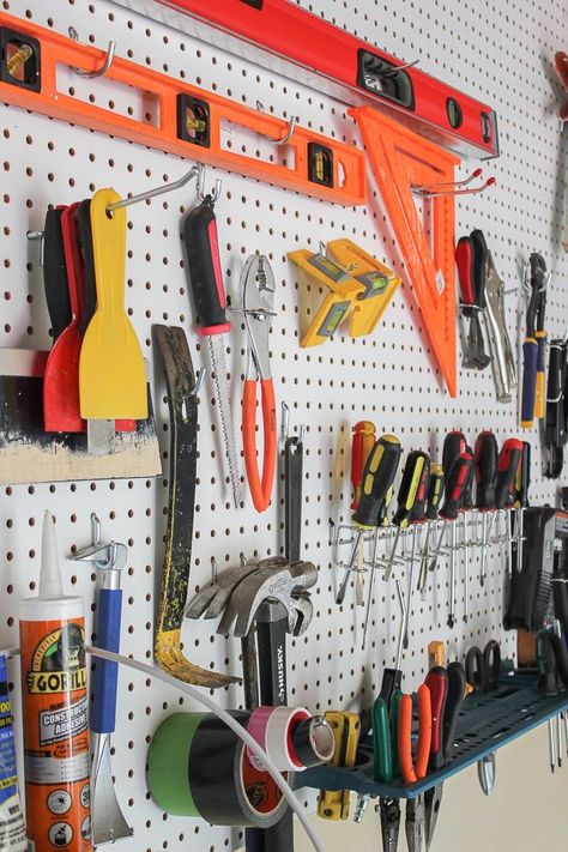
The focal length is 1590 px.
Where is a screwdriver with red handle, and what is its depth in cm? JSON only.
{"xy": [485, 488], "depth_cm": 221.2}
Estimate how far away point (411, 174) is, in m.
2.099
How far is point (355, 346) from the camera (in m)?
2.012
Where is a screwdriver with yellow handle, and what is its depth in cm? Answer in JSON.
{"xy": [372, 495], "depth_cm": 193.6}
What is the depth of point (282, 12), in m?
1.802
